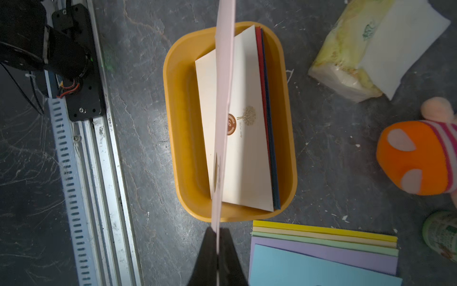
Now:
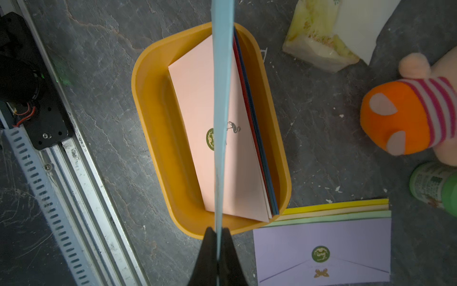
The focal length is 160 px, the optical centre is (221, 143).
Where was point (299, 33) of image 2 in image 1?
[326, 60]
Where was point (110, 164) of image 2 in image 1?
[130, 147]
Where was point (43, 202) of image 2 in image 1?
[64, 170]
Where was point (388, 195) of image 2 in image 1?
[397, 235]
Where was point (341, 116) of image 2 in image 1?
[357, 145]
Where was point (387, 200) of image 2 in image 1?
[395, 238]
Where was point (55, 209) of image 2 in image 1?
[72, 178]
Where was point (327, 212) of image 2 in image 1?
[331, 236]
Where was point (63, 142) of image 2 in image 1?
[94, 119]
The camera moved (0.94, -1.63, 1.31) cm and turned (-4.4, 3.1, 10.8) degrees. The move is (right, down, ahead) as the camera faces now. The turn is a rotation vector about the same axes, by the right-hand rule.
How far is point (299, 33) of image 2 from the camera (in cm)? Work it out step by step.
In image 1: (326, 60)
Lens distortion: small, but non-square pixels can throw off triangulation
Depth by eye ≈ 21.4 cm
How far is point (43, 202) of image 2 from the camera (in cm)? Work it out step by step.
In image 1: (64, 170)
Lens distortion: small
Corrected for the turn = (64, 170) rotated by (4.4, -3.1, -10.8) degrees = (56, 189)
Disparity in x = 56 - 43 = 13 px
Pixels from centre = 56 - 221 = -165 px
Depth = (focal length * move right - pixels from centre * move ahead) / disparity = (160 * 0.94 - (-165) * 1.31) / 13 = (150.4 - (-216.15)) / 13 = 366.55 / 13 = 28.2 cm
